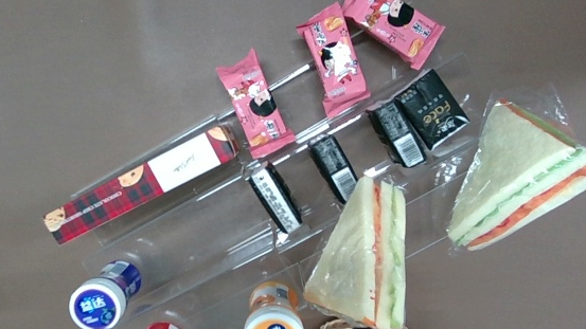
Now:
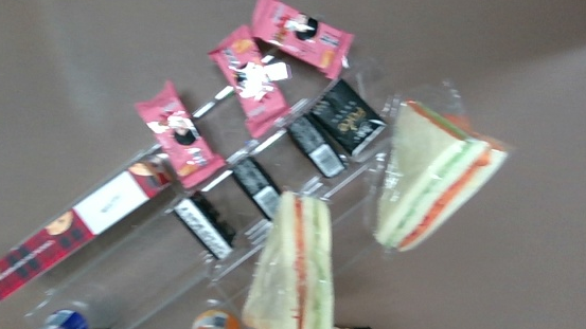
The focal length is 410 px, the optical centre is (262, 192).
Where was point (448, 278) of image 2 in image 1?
[493, 285]
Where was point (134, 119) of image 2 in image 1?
[207, 82]
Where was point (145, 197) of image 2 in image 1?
[218, 162]
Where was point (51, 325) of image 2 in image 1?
[112, 273]
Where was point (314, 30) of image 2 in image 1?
[408, 17]
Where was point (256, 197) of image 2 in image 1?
[334, 176]
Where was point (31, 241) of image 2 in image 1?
[102, 190]
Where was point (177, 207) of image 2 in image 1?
[254, 176]
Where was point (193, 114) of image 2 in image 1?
[269, 86]
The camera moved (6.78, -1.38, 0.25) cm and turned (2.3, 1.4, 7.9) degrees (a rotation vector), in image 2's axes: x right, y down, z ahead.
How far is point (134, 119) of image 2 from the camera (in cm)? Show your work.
Same point in image 1: (207, 82)
Lens distortion: small
Corrected for the turn = (207, 82) rotated by (-2.3, -1.4, -7.9) degrees = (184, 108)
Shift in x = 184 - 134 = 50 px
Pixels from centre = 184 - 262 = -78 px
Depth = (focal length * move right - pixels from centre * move ahead) / shift = (410 * 6.78 - (-78) * 0.25) / 50 = (2779.8 - (-19.5)) / 50 = 2799.3 / 50 = 56.0 cm
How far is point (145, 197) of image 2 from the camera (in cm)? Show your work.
Same point in image 1: (218, 162)
Lens distortion: small
Corrected for the turn = (218, 162) rotated by (-2.3, -1.4, -7.9) degrees = (205, 185)
Shift in x = 205 - 145 = 60 px
Pixels from centre = 205 - 262 = -57 px
Depth = (focal length * move right - pixels from centre * move ahead) / shift = (410 * 6.78 - (-57) * 0.25) / 60 = (2779.8 - (-14.25)) / 60 = 2794.05 / 60 = 46.6 cm
